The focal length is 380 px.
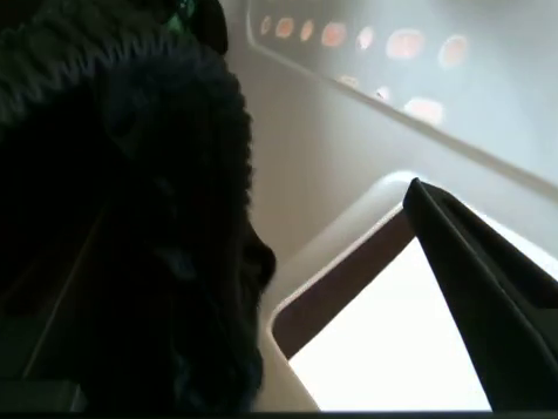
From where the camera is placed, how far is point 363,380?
1.575 feet

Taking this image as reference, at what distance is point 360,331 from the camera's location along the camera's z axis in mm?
517

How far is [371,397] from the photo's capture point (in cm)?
46.5

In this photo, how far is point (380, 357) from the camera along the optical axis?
1.584ft

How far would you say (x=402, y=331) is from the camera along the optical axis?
485 millimetres

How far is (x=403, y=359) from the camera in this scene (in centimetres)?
46.5

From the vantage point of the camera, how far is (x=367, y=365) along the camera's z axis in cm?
48.7

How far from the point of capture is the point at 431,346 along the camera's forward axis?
1.494ft
